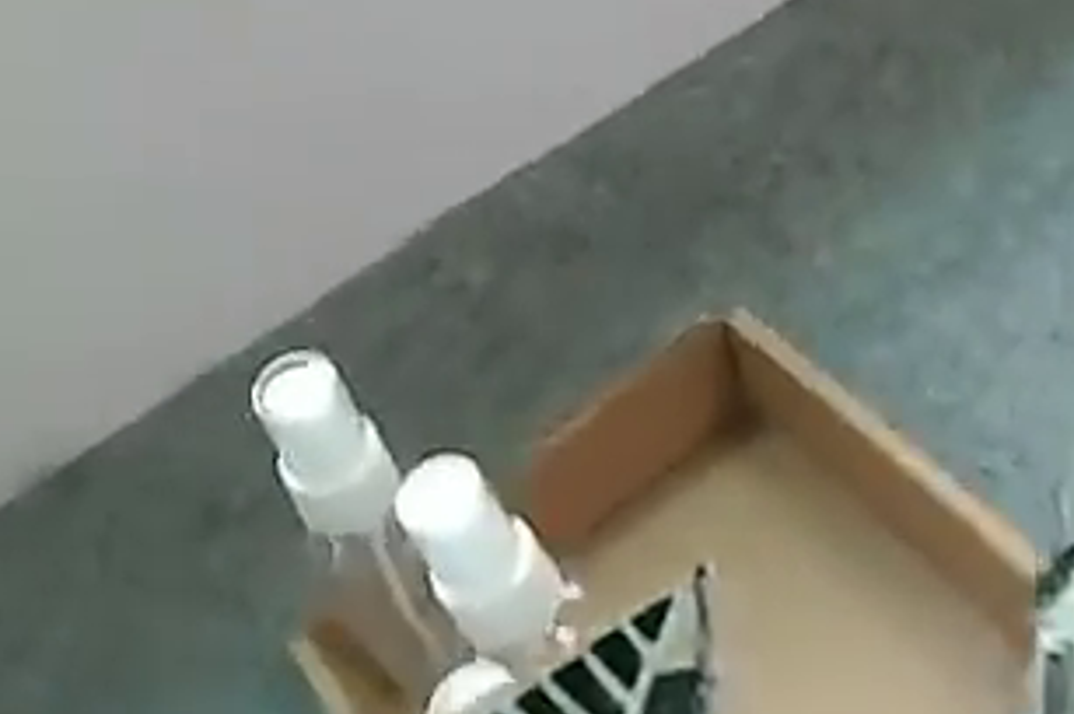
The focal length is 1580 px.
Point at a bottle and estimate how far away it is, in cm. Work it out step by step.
Location: (502, 593)
Endpoints: (432, 594), (532, 537)
Apparent span = √((532 - 432)² + (594 - 537)²) = 115 px
Actual span ≈ 2.2 cm
Distance = focal length · actual span / apparent span = 1580 · 2.2 / 115 = 30.2 cm
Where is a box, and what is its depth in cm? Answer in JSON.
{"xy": [876, 586], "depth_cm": 42.9}
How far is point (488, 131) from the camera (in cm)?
56.1
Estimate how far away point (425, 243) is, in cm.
56.6
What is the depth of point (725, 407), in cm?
46.7
